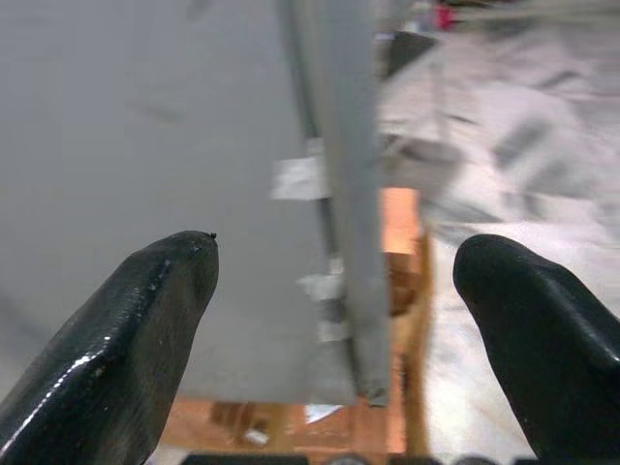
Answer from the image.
Query: Could you estimate how far the spot at (341, 27) is from the camera? Answer in centimetres.
Result: 19.4 centimeters
Query: Distance from the spot at (341, 27) to the spot at (221, 29)? Answer in centimetres.
Result: 6.0 centimeters
Query: I'd like the distance from the camera to the spot at (221, 29). Answer in centimetres.
Result: 19.6 centimeters
Query: How far off is the spot at (188, 45) from whoever took this picture? Answer in centimetres.
Result: 20.4 centimeters
Query: Work out how far the spot at (337, 321) is from the camera's viewpoint. Answer in centimetres.
Result: 39.1 centimeters
Query: Pick the nearer of the spot at (145, 262) and the spot at (407, 325).
Result: the spot at (145, 262)
Query: From this vantage point, how far off is the spot at (152, 62)? Answer in centimetres.
Result: 21.3 centimeters
Query: What's the as-the-crow-flies distance from the spot at (337, 321) to the spot at (407, 325)? Answer in centimetres.
Result: 50.7 centimeters
